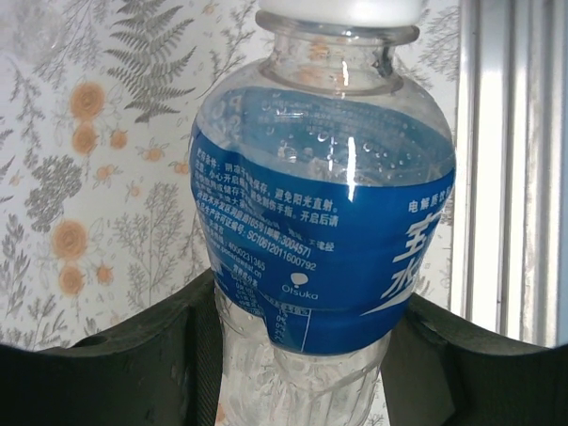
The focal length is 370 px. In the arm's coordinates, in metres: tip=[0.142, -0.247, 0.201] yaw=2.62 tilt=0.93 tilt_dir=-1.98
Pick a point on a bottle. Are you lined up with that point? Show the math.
Bottle: at (320, 235)
Going straight down, the gripper lands at: (300, 272)
Gap right in the picture ≈ 0.018 m
Gap up in the picture ≈ 0.013 m
Picture right, in the arm's axes = (cos(yaw), sin(yaw)) = (cos(2.62), sin(2.62)) = (-0.867, 0.498)
Picture up, in the arm's axes = (-sin(yaw), cos(yaw)) = (-0.498, -0.867)
Move = gap right × picture right + gap up × picture up = 0.018 × (-0.867, 0.498) + 0.013 × (-0.498, -0.867) = (-0.022, -0.002) m
Goal = tip + move = (0.142, -0.247) + (-0.022, -0.002) = (0.120, -0.249) m
Distance to move = √((-0.022)² + (-0.002)²) = 0.022 m
Lined up (within 0.02 m)? 0.022 ≥ 0.02, so no
